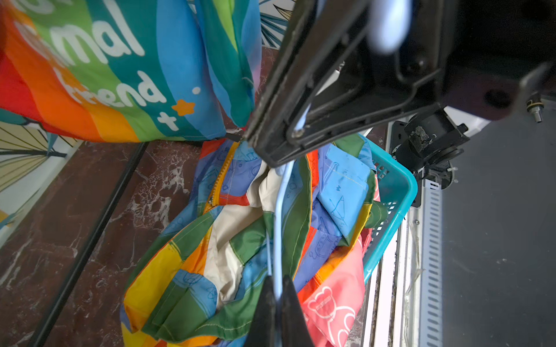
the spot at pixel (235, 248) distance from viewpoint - 0.236 m
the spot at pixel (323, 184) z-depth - 0.229 m
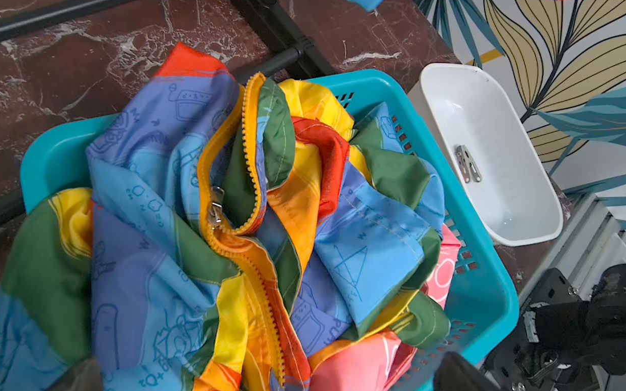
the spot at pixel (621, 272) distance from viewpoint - 0.399 m
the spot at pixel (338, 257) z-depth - 0.225 m
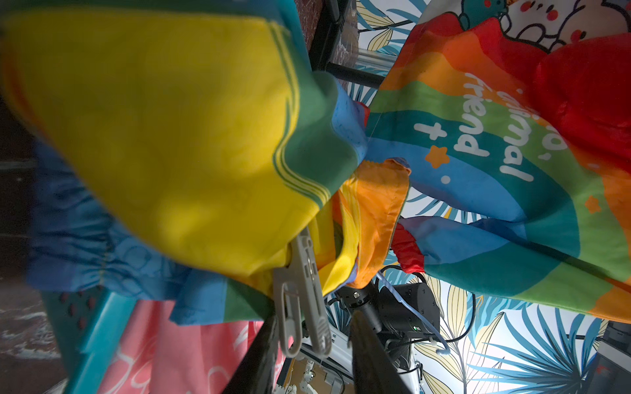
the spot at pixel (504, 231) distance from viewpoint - 0.223 m
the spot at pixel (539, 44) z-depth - 0.253 m
